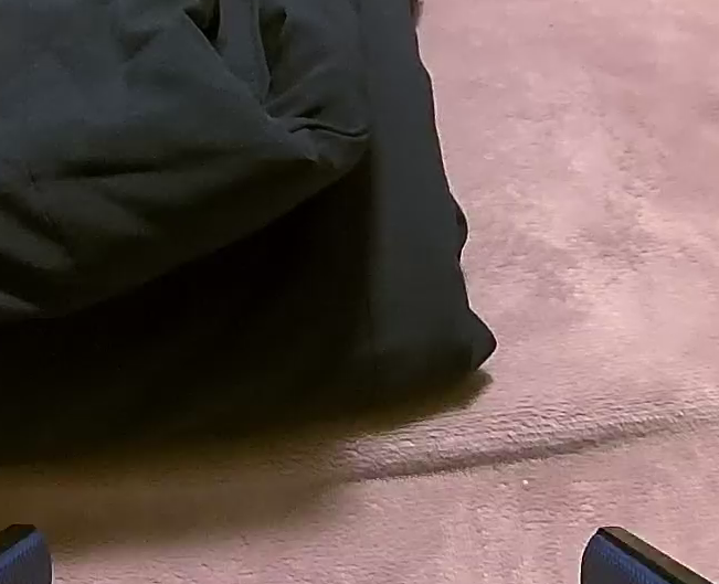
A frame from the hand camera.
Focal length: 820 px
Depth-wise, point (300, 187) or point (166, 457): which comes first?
Point (300, 187).
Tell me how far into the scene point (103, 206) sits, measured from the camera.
Around 18.2 centimeters.
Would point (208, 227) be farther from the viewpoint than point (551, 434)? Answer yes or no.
No.
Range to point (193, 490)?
Around 25.0 centimeters.
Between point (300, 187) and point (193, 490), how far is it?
Around 11.2 centimeters.
